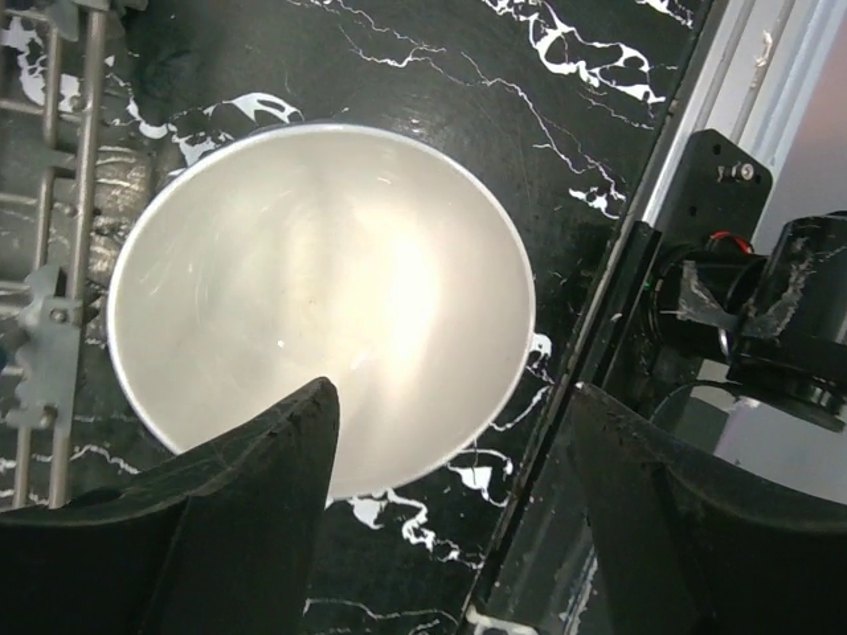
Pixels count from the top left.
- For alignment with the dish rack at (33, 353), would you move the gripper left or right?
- Left.
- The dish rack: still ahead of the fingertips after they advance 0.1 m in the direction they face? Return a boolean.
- False
